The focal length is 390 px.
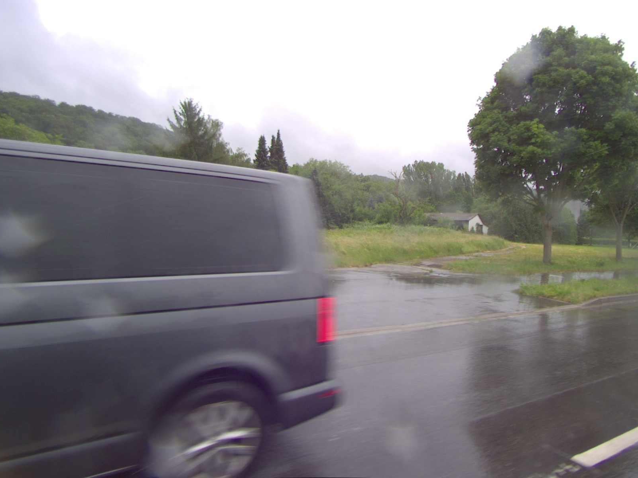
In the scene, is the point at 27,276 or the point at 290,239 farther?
the point at 290,239

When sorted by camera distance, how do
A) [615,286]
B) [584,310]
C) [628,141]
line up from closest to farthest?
[584,310]
[615,286]
[628,141]

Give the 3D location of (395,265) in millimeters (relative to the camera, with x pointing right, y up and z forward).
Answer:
(573, -188, 2935)

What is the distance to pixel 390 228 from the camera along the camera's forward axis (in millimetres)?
2992

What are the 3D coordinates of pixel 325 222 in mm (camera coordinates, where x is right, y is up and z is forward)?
(47, 113, 2798)

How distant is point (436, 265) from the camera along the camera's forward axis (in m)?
17.6

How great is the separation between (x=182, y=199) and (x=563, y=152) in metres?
45.3

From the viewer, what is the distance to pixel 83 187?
54.0m

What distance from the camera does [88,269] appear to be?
1.90 metres

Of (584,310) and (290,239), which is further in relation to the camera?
(584,310)

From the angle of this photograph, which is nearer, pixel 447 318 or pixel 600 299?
pixel 447 318

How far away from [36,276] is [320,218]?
5.50 feet

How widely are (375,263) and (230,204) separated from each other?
2317 inches

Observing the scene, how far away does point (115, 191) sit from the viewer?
53560mm

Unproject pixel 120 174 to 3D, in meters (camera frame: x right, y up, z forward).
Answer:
(-33.07, 10.40, 66.04)

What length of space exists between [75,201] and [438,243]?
149ft

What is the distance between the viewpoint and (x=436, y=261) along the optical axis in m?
20.2

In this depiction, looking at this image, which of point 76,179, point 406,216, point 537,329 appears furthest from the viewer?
point 406,216

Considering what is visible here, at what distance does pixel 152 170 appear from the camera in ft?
193

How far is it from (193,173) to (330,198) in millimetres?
29016

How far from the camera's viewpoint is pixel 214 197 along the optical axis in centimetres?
5698

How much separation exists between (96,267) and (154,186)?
55754mm

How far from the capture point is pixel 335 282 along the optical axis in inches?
104
